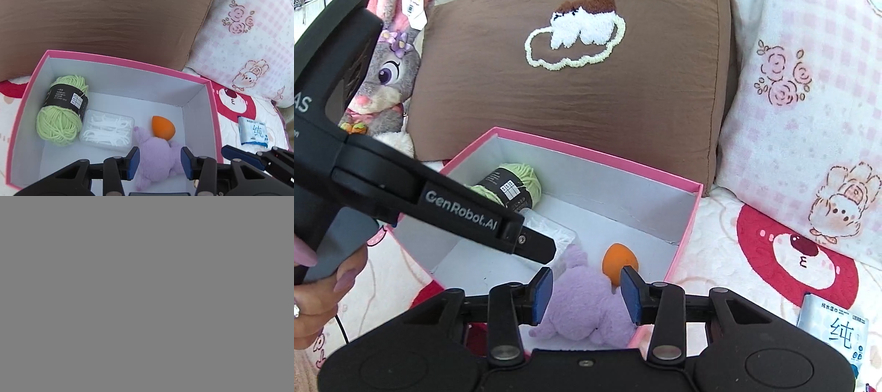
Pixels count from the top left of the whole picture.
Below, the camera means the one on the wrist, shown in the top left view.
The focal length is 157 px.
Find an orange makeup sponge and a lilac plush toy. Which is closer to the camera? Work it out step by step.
Orange makeup sponge: at (163, 128), depth ≈ 28.0 cm
Lilac plush toy: at (157, 158), depth ≈ 24.6 cm
Compare the depths: 24.6 < 28.0
Closer: lilac plush toy
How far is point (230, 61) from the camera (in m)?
0.355
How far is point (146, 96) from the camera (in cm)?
30.8
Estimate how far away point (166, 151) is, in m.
0.257
